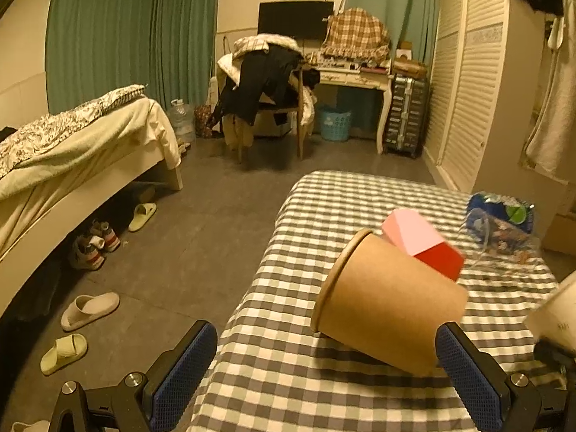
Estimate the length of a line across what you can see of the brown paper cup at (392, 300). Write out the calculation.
True size ≈ 7.2 cm
Edges: (365, 353), (415, 258)
Size in the image = √((415 - 365)² + (353 - 258)²) = 107 px
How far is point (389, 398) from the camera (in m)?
0.166
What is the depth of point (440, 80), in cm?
172.5
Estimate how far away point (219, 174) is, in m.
1.657
